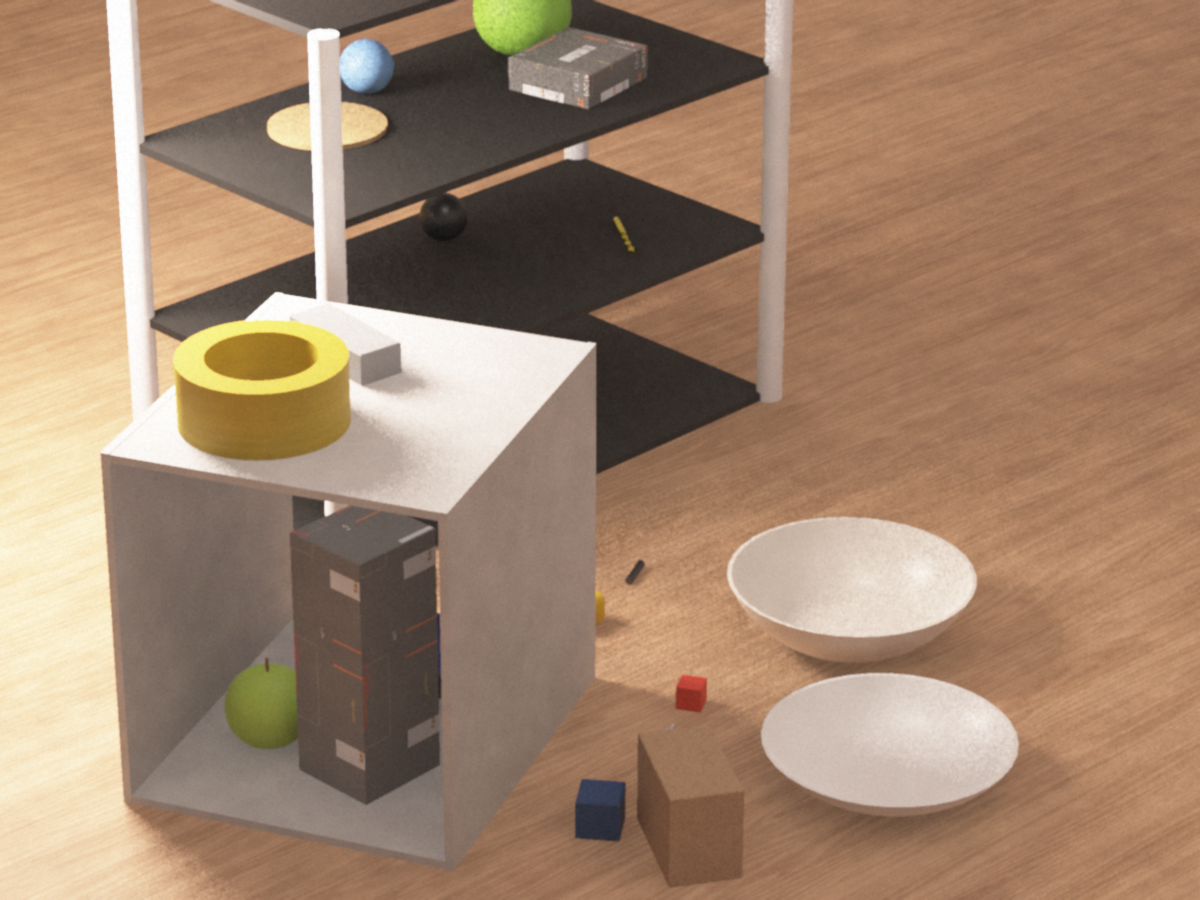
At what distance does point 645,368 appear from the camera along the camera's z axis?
3.03 metres

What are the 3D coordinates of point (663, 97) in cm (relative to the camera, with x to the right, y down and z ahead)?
(5.0, -27.8, 279.6)

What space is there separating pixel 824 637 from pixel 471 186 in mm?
996

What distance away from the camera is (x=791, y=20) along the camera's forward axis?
9.333ft

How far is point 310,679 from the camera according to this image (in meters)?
2.41

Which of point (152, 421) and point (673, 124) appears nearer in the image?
point (152, 421)

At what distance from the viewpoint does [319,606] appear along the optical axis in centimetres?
237.4

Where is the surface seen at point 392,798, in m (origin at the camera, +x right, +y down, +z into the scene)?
(-0.142, 0.238, 2.422)

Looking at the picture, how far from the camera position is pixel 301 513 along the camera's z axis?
279.4cm

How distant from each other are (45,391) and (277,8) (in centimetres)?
58.3

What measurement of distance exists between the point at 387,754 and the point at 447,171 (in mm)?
483

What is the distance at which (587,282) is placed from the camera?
283.6 centimetres

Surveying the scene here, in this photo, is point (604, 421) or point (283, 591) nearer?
point (283, 591)

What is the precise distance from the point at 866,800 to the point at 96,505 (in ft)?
2.40

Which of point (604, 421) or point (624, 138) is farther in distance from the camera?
point (624, 138)

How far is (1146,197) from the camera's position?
3396 mm

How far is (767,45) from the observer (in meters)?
2.85
